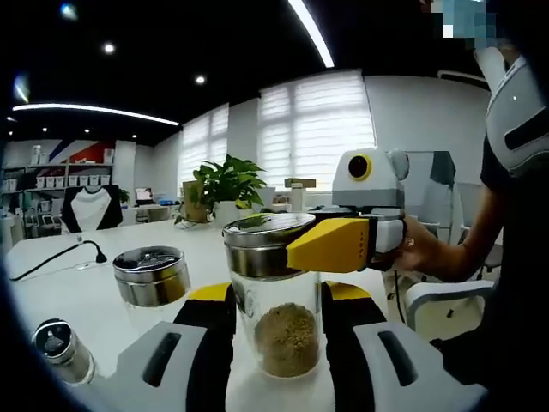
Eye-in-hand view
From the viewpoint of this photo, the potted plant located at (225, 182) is 32.7 in away.
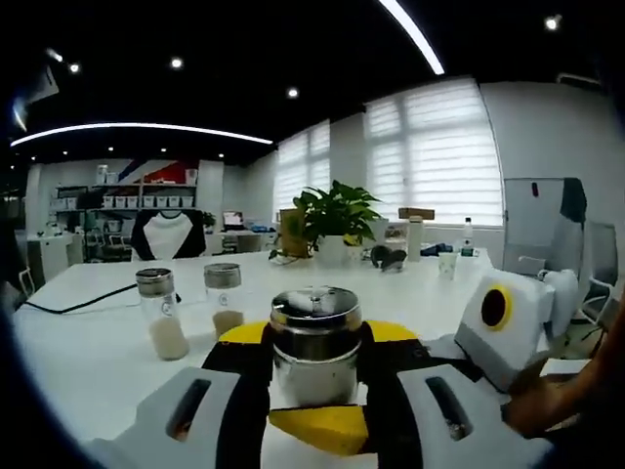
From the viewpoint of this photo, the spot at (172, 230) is 36.1 in away.
